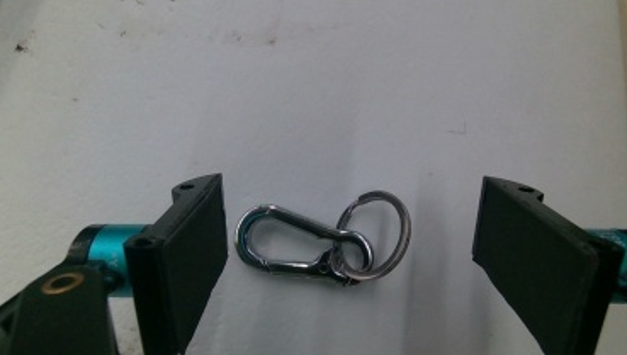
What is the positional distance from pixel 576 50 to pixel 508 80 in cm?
3.2

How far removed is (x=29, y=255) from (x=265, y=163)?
9.7 cm

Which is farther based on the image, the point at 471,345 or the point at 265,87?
the point at 265,87

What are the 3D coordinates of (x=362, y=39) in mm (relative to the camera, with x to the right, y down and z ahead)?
(21, -58, 156)

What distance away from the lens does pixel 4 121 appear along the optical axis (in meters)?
0.159

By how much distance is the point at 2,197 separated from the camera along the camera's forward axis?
14.8 centimetres

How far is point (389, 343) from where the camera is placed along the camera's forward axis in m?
0.121

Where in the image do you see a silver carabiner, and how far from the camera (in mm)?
(305,242), 132 mm

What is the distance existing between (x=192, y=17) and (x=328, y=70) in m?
0.069

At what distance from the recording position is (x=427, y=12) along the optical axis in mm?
158

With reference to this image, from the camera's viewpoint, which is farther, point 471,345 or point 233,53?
point 233,53

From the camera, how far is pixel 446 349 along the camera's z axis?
11.9 cm

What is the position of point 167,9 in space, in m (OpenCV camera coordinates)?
(-0.068, -0.078, 0.169)

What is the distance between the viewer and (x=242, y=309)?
12.7cm

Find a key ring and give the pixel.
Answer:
[378, 231]

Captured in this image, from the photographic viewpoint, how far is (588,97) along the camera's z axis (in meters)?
0.141

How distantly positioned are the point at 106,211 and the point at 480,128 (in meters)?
0.148

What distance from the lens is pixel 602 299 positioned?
64 mm
